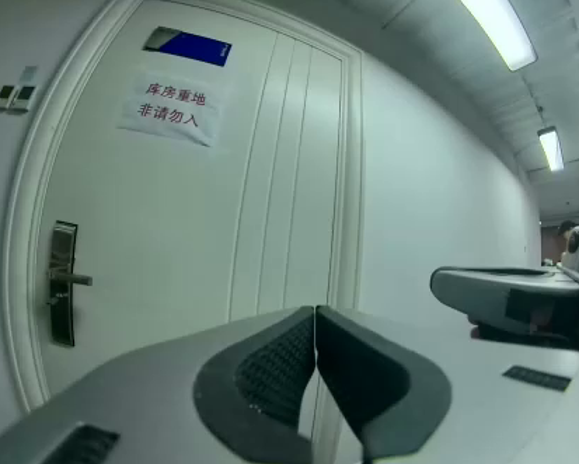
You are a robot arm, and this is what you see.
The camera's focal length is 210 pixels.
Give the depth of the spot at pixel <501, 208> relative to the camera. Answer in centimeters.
136.0 cm
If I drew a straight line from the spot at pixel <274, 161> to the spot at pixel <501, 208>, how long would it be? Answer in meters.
2.058 m
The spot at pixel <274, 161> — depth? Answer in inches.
25.8 in
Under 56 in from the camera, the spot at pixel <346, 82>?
yep
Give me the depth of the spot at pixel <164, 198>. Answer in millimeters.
541 mm
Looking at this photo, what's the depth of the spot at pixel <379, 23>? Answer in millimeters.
865 mm
